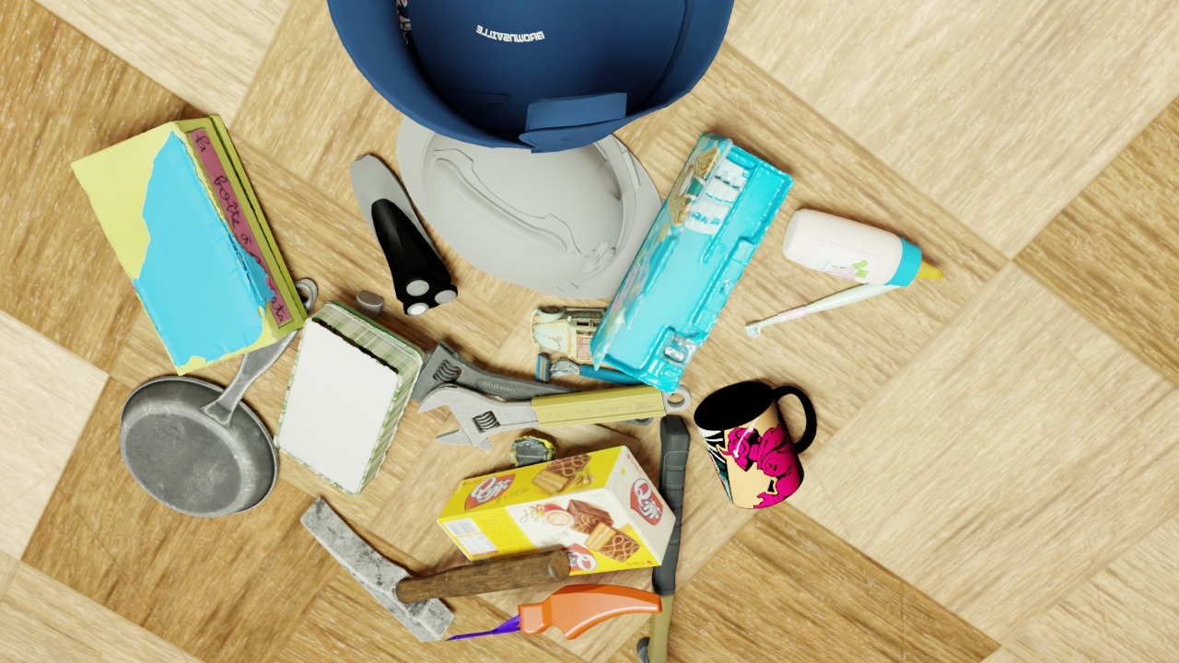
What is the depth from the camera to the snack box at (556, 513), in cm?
87.3
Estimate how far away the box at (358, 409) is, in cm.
86.0
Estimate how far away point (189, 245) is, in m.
0.767
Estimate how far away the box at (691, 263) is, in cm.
73.1
